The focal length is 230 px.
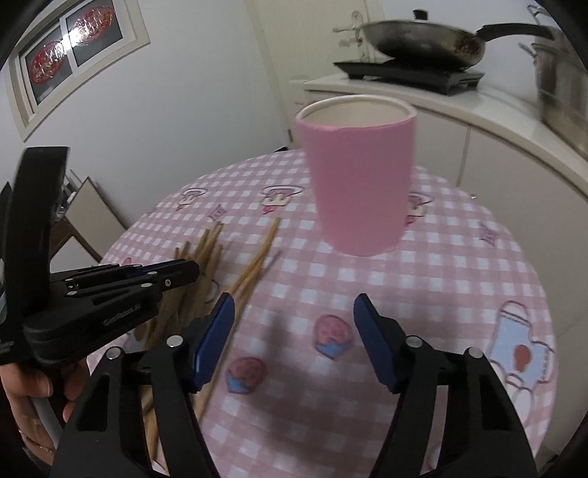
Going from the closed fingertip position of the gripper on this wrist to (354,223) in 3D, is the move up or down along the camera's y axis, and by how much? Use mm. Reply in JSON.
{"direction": "up", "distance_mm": 48}

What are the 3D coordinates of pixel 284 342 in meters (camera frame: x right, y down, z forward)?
(-0.006, 0.071, 0.147)

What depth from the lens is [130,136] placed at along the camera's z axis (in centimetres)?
102.6

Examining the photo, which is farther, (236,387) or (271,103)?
(271,103)

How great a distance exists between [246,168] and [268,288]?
220 millimetres

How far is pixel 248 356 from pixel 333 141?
0.15 m

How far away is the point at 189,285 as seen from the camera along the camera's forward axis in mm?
195

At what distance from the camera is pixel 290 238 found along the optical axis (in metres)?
0.21

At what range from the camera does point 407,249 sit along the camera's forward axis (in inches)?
6.82

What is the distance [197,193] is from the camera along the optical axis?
31.9cm

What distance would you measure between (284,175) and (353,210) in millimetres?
163

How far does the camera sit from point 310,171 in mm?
153

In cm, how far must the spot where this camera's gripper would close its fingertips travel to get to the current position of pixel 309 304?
3.8

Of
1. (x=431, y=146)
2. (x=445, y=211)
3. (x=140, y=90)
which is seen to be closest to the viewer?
(x=445, y=211)

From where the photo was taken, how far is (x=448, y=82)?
0.777 ft

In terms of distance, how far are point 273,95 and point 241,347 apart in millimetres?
1659

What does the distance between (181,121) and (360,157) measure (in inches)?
57.95

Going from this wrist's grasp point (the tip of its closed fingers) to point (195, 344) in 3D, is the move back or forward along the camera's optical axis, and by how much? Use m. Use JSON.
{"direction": "back", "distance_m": 0.057}

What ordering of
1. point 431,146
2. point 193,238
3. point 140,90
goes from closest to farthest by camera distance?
1. point 193,238
2. point 431,146
3. point 140,90

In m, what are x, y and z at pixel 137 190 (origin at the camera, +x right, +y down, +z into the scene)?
(-1.034, -0.329, 1.233)

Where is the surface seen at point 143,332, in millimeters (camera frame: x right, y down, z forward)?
(-144, 89, 172)

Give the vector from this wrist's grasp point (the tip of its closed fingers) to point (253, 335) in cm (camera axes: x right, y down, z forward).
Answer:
(-3.0, 3.4, 2.6)

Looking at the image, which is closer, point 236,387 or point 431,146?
point 236,387

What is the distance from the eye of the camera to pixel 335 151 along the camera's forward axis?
0.390 feet

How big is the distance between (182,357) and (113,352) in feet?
0.10

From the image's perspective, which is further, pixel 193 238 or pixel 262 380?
pixel 193 238

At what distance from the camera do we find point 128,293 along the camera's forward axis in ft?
0.30
